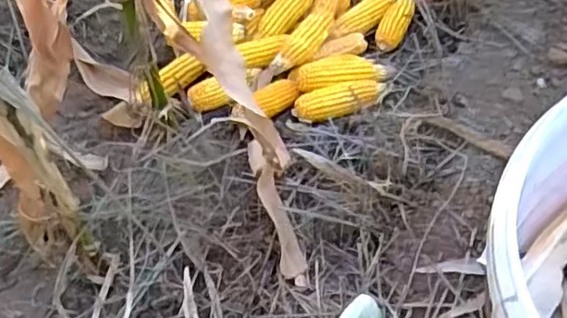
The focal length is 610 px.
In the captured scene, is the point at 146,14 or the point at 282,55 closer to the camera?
the point at 146,14

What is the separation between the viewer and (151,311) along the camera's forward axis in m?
0.81

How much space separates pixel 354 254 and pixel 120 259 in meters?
0.33

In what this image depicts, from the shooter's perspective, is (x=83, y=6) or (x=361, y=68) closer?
(x=361, y=68)

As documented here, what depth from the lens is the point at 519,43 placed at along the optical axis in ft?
3.42

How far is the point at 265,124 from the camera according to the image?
78.7 centimetres

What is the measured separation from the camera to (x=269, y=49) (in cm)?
105.3

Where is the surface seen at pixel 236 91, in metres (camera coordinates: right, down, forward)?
(-0.059, -0.085, 0.773)

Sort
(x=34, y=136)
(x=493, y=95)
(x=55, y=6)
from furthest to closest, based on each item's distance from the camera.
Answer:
(x=493, y=95)
(x=55, y=6)
(x=34, y=136)

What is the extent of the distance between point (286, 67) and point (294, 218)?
0.31 metres

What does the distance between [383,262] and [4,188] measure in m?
0.57

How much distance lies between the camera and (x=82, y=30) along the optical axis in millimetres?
1139

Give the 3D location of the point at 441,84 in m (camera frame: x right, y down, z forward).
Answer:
(0.247, -0.116, 0.966)

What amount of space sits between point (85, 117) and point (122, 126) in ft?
0.27

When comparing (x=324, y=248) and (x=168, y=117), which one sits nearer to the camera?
(x=324, y=248)

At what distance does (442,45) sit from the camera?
1.04 metres

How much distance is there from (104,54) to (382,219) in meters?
0.63

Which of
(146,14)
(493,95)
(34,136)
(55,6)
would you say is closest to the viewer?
(34,136)

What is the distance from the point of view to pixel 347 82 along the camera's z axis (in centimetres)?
99.9

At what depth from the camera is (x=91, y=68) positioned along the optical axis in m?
1.10

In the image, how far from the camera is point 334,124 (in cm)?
95.6

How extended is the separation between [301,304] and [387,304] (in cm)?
10.8

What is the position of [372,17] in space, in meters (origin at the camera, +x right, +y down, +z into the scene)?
(0.161, -0.257, 1.116)
